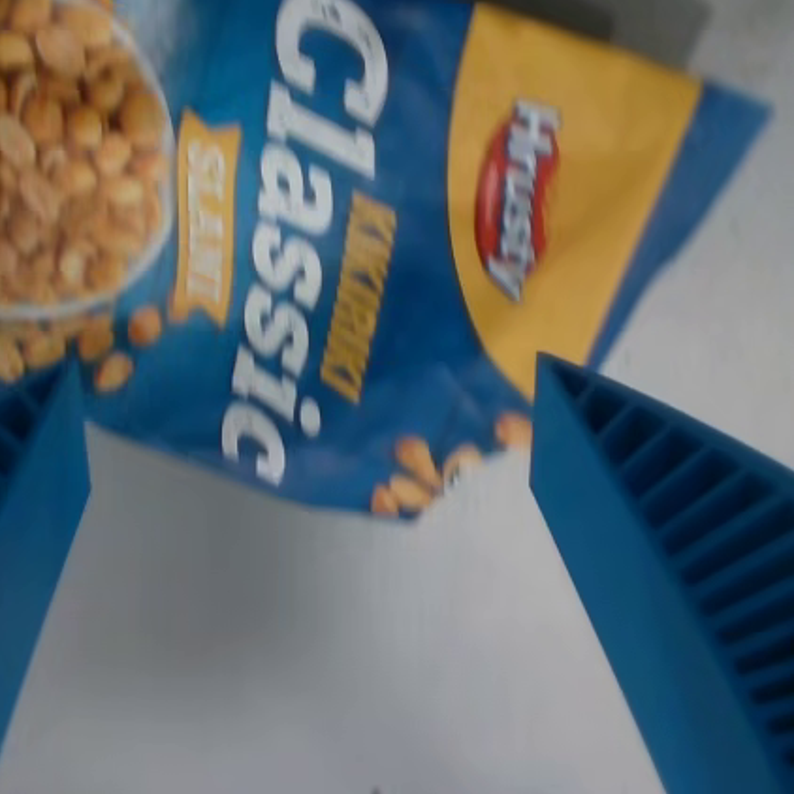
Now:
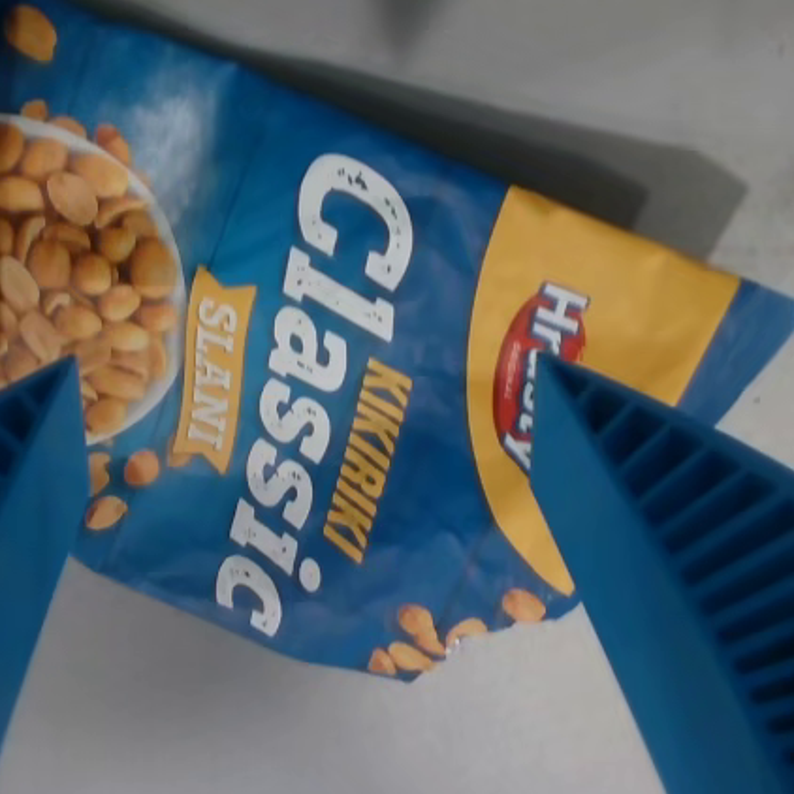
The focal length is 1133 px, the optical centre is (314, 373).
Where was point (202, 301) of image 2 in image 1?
[190, 146]
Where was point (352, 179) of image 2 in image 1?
[326, 9]
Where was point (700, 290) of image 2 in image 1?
[665, 95]
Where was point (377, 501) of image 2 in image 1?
[369, 340]
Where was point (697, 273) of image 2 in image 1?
[660, 78]
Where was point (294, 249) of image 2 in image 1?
[274, 86]
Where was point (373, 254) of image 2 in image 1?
[351, 87]
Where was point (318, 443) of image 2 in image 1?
[311, 285]
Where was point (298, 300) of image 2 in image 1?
[282, 139]
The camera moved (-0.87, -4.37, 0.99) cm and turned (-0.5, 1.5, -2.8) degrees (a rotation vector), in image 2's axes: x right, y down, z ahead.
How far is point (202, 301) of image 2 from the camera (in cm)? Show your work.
In image 1: (190, 146)
Lens distortion: small
Without the rotation = (190, 146) rotated by (0.5, -1.5, 2.8) degrees = (171, 128)
Shift in y = 128 − 301 = -173 px
Pixels from centre = 128 − 373 = -245 px
Depth = (focal length × move down − pixels from centre × move ahead) ÷ shift = (1133 × (-4.37) − (-245) × 0.99) ÷ (-173) = (-4951.21 − (-242.55)) ÷ (-173) = -4708.66 ÷ (-173) = 27.2 cm
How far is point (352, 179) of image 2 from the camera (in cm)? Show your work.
In image 1: (326, 9)
Lens distortion: small
Without the rotation = (326, 9) rotated by (0.5, -1.5, 2.8) degrees = (314, -2)
Shift in y = -2 − 179 = -181 px
Pixels from centre = -2 − 373 = -375 px
Depth = (focal length × move down − pixels from centre × move ahead) ÷ shift = (1133 × (-4.37) − (-375) × 0.99) ÷ (-181) = (-4951.21 − (-371.25)) ÷ (-181) = -4579.96 ÷ (-181) = 25.3 cm
